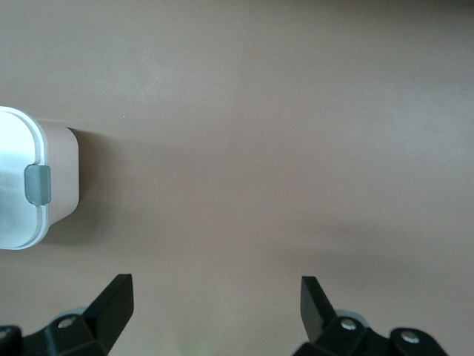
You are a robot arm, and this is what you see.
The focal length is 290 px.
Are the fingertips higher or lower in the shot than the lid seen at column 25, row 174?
lower

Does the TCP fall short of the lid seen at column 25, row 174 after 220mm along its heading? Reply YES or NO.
YES

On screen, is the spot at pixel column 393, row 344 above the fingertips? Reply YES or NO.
NO

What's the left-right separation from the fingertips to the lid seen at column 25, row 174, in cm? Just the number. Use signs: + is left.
+32.2

